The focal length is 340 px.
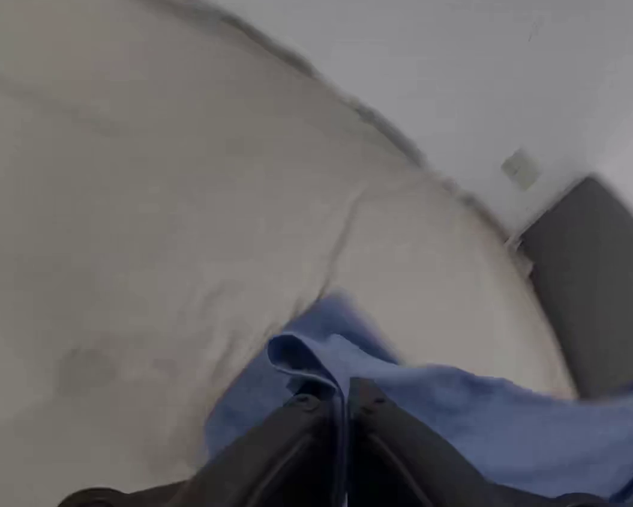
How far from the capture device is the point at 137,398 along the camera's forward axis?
254 mm

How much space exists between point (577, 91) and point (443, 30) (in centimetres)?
59.9

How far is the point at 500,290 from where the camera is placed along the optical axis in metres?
0.97

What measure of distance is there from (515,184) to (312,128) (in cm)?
95.4

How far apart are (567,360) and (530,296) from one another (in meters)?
0.34

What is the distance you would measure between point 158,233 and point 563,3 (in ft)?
4.62

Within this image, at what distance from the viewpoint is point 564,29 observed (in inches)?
32.48

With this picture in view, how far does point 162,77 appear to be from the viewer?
1.834 feet

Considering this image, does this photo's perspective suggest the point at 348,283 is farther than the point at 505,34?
No

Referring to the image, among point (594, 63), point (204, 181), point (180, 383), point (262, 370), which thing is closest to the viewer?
point (180, 383)

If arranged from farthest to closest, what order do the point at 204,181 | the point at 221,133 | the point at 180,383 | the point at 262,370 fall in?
the point at 221,133
the point at 204,181
the point at 262,370
the point at 180,383

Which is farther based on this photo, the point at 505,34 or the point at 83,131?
the point at 505,34

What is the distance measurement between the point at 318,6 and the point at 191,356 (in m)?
1.12

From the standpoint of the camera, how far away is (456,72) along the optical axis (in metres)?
1.02

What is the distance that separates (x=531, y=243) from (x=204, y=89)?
138.3 centimetres

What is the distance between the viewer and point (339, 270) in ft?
1.77

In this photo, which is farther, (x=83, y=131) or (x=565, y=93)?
(x=565, y=93)

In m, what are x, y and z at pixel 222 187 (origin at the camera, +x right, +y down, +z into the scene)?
(-0.140, -0.096, 0.486)

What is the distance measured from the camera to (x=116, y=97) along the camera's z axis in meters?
0.45

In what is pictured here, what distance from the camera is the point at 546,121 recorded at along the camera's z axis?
106.6cm

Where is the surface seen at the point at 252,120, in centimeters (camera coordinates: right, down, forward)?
(-13.5, -27.5, 66.8)

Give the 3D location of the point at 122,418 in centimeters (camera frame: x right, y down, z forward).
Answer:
(-16.2, 13.8, 23.5)

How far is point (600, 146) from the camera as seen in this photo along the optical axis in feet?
3.51
